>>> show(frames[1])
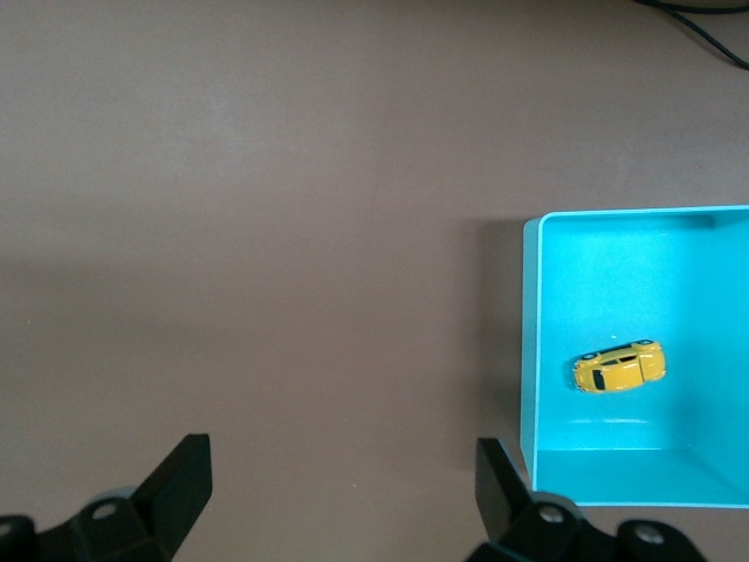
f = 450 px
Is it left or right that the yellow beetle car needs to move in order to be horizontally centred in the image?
left
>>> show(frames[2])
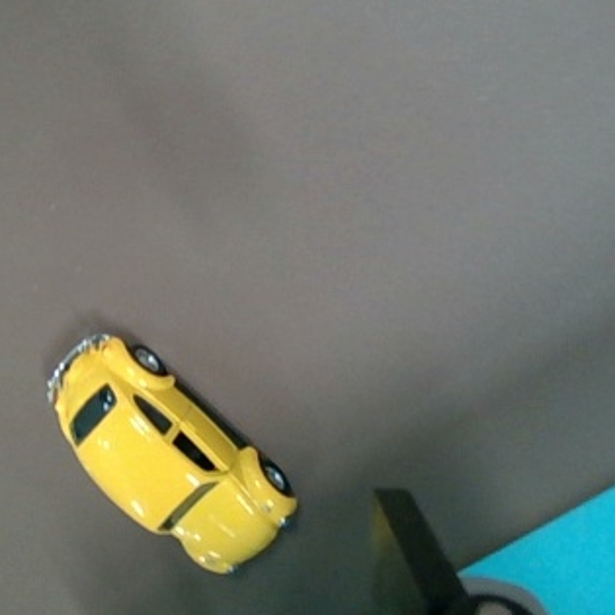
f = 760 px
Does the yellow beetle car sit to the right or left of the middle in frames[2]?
left
